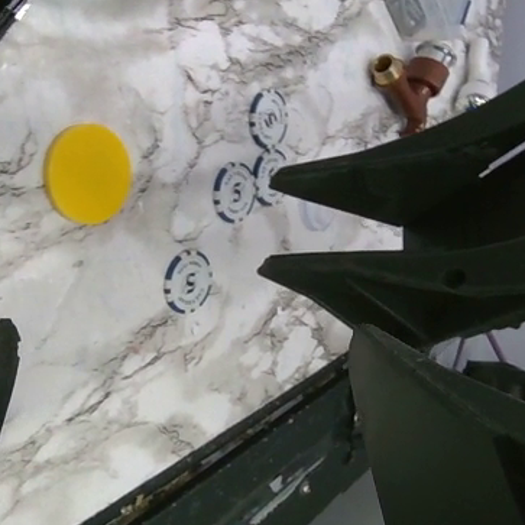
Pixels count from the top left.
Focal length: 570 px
How far forward must the end effector still travel before its fingertips draw level with the yellow disc located at (x=88, y=167)? Roughly is fine.
14 cm

In the approach direction, what's the distance between the fingertips and the blue disc located at (x=188, y=278)? Roughly is fine.
14 cm

If I wanted my jaws lined up with the yellow disc located at (x=88, y=167), how far would I slide sideways? Roughly is fine.
5 cm to the left

Is the brown tap less than 23 cm from where the fingers end? True or false?
false

